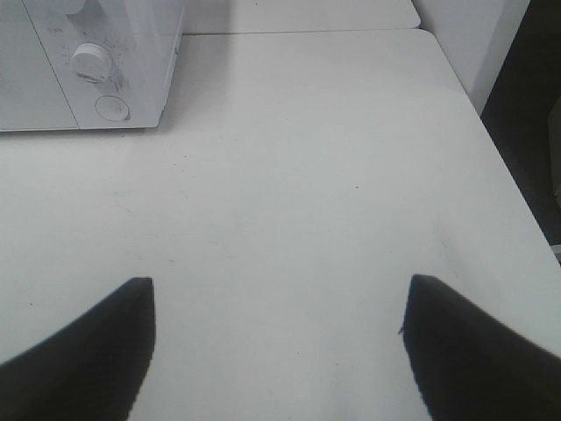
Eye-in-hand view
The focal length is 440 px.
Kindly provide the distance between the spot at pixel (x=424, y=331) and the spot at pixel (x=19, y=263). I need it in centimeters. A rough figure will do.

42 cm.

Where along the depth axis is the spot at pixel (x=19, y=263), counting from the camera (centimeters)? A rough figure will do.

42 cm.

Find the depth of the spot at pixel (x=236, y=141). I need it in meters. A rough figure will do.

0.53 m.

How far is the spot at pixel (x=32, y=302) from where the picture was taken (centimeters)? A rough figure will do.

39 cm.

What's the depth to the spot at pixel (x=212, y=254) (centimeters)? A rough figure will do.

42 cm.

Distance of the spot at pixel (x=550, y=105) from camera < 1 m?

No.

